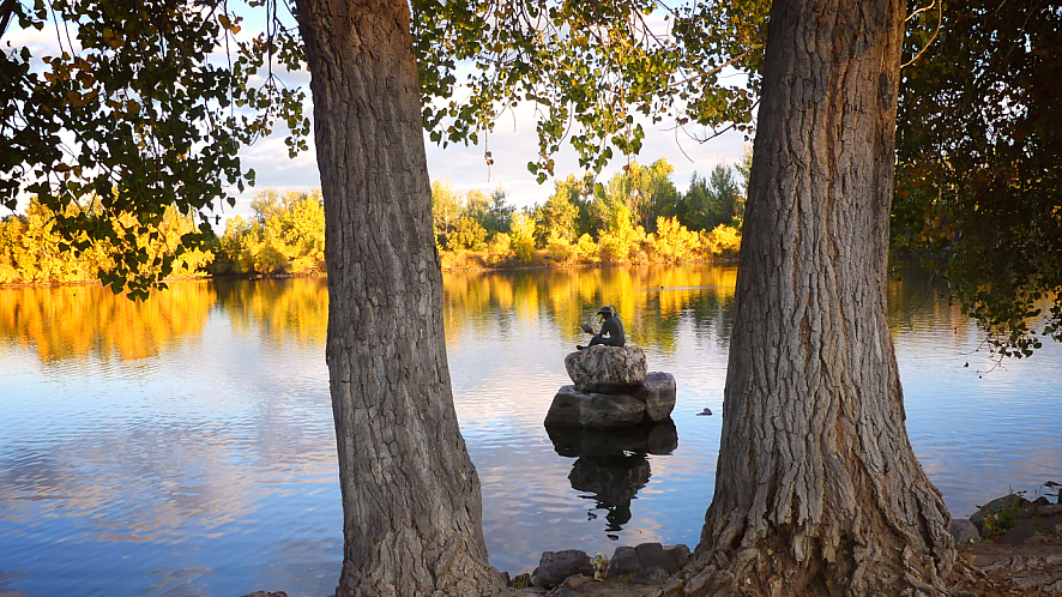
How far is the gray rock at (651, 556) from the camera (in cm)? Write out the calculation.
Edges: (636, 546), (671, 571)
Real size ≈ 30.1 cm
Size in the image = sqrt((671 - 636)^2 + (571 - 546)^2) = 43 px
Focal length ≈ 800 px
Depth = focal length * real size / size in the image = 800 * 30.1 / 43 = 560.0 cm
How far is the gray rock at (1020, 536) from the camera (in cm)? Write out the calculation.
Edges: (1000, 542), (1040, 532)
Real size ≈ 27.7 cm
Size in the image = sqrt((1040 - 1000)^2 + (542 - 532)^2) = 41 px
Depth = focal length * real size / size in the image = 800 * 27.7 / 41 = 540.5 cm
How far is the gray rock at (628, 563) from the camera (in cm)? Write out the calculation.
Edges: (608, 568), (643, 568)
Real size ≈ 24.4 cm
Size in the image = 643 - 608 = 35 px
Depth = focal length * real size / size in the image = 800 * 24.4 / 35 = 557.7 cm
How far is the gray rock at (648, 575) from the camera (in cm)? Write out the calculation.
Edges: (632, 576), (669, 575)
Real size ≈ 24.0 cm
Size in the image = sqrt((669 - 632)^2 + (576 - 575)^2) = 37 px
Depth = focal length * real size / size in the image = 800 * 24.0 / 37 = 518.9 cm
